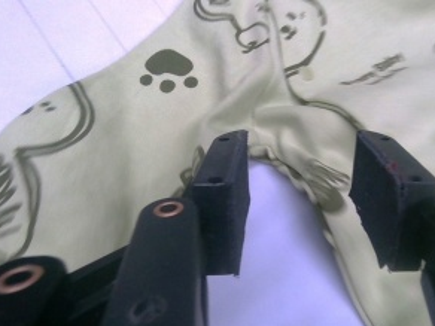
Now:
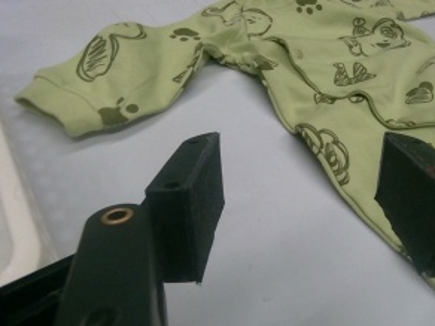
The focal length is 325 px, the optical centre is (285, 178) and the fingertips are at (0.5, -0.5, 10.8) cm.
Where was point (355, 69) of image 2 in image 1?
out of view
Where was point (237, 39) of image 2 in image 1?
[268, 93]
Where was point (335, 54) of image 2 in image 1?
out of view
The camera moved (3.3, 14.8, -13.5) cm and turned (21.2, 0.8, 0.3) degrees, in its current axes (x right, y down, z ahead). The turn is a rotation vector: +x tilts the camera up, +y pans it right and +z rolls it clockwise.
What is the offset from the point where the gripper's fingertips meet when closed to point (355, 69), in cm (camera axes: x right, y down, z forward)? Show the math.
Match in image 1: out of view, so can't triangulate
Depth by eye ≈ 29.9 cm
Right of the camera ≈ 6.5 cm
Down from the camera ≈ -10.2 cm
From the fingertips = (right, down, depth) − fingertips = (6.5, -10.2, 29.9) − (0.5, -0.5, 10.8) = (6.0, -9.7, 19.1) cm
Would closing now pinch that exact spot? no
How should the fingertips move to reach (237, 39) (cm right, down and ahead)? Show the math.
Match in image 1: (268, 93)
Lens distortion: small
Corrected for the turn = (268, 93) rotated by (-21.2, -0.8, -0.3) degrees = (264, 215)
Parallax in y = 215 − 39 = 176 px
Pixels from centre = 215 − 178 = 37 px
Depth = (focal length × move down − pixels from centre × move ahead) / parallax = (325 × 14.8 − 37 × (-13.5)) / 176 = (4810 − (-499.5)) / 176 = 5309.5 / 176 = 30.2 cm
Right of the camera ≈ -4.4 cm
Down from the camera ≈ -13.1 cm
From the fingertips = (right, down, depth) − fingertips = (-4.4, -13.1, 30.2) − (0.5, -0.5, 10.8) = (-4.9, -12.6, 19.4) cm
Would closing now pinch that exact spot? no
